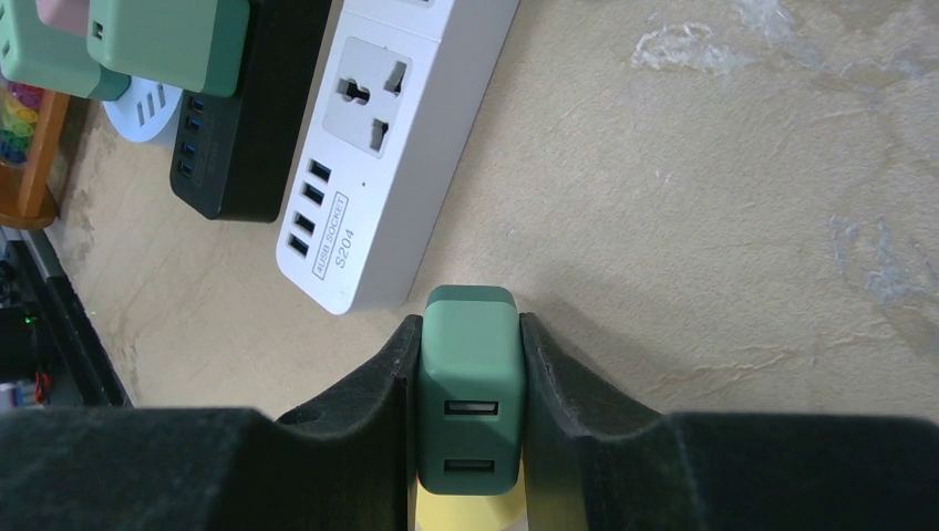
Am I to the right of the green plug at [47, 61], meaning I should slide left? Return a boolean.
True
Tell me how far the end effector's fingertips are from the green adapter at [471, 373]. A rough figure will do. Say it as you would aloud.
Four centimetres
What distance along the pointing axis separates the jaws from the green plug at [47, 61]? A rough figure will do. Say it as you would aloud.
Fourteen centimetres
